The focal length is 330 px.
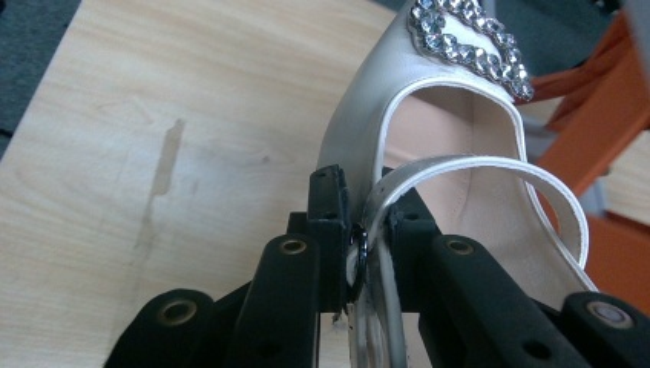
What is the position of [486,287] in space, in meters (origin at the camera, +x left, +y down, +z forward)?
(-0.030, 0.019, 0.061)

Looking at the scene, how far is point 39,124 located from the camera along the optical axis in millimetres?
193

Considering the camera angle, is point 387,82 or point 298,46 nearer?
point 387,82

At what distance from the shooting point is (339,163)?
0.130m

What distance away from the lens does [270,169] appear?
0.240 meters

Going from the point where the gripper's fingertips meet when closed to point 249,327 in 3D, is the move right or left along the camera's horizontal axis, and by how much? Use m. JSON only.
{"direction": "left", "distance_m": 0.022}

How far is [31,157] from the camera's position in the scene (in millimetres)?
187

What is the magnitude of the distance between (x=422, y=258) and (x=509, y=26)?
190.3cm

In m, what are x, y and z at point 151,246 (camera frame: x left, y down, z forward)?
(0.103, 0.037, 0.196)

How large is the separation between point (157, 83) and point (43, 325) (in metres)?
0.155

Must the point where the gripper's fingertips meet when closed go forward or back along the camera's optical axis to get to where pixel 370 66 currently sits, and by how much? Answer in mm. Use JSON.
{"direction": "forward", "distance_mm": 32}

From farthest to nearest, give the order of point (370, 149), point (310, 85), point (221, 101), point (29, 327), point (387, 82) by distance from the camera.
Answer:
1. point (310, 85)
2. point (221, 101)
3. point (29, 327)
4. point (387, 82)
5. point (370, 149)

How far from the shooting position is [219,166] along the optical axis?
22.6 cm

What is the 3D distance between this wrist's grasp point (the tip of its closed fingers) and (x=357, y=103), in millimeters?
46

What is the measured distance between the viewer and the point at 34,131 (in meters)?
0.191

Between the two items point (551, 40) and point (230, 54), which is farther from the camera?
point (551, 40)

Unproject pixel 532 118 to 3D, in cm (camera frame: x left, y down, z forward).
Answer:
(-23.8, -7.5, 37.9)

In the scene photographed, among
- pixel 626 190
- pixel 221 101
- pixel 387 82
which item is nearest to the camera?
pixel 387 82

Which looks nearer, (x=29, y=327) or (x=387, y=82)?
(x=387, y=82)

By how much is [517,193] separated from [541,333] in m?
0.124

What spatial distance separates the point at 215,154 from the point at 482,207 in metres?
0.169

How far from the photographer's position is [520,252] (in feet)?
0.494

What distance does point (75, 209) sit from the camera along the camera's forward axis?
0.614 ft

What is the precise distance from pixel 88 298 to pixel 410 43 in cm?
20.9

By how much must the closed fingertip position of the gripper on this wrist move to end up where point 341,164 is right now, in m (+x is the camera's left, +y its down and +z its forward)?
(0.003, -0.015, 0.015)

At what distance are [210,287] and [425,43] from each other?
177mm

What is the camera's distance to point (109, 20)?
228mm
